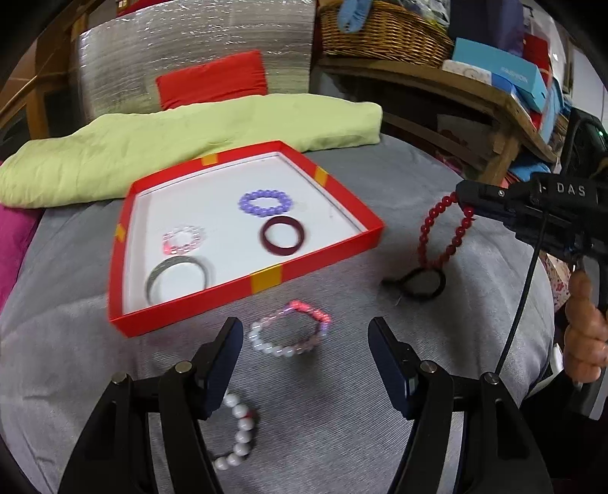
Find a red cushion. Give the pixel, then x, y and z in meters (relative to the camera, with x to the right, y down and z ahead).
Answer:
[213, 77], at (-0.322, -0.654, 0.596)

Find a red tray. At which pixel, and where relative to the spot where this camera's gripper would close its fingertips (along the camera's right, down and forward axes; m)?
(266, 278), offset (-0.029, -0.021, 0.052)

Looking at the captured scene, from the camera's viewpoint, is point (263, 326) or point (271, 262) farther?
point (271, 262)

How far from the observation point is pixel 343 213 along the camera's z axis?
0.892 feet

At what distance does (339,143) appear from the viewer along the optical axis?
0.434 metres

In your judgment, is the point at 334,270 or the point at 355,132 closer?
the point at 334,270

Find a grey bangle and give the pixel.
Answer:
[176,280]

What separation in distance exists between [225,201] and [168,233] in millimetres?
83

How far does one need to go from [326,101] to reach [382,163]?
0.623ft

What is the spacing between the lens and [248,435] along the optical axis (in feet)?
0.378

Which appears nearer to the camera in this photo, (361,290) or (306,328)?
(306,328)

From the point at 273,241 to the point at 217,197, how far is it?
0.117 metres

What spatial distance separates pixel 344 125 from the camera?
412 millimetres

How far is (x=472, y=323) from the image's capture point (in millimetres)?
176

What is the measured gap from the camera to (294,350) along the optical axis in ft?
0.521

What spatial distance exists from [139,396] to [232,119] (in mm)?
443

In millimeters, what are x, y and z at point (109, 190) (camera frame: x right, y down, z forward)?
(-316, -115, 269)

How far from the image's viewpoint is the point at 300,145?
0.393 meters

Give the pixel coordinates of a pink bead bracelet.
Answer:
(183,239)

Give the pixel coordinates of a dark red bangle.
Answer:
(283, 238)

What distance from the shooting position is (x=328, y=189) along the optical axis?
11.39 inches

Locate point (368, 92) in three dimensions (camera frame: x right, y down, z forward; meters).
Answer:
(0.304, -0.794, 0.858)

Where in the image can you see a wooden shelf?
(437, 75)
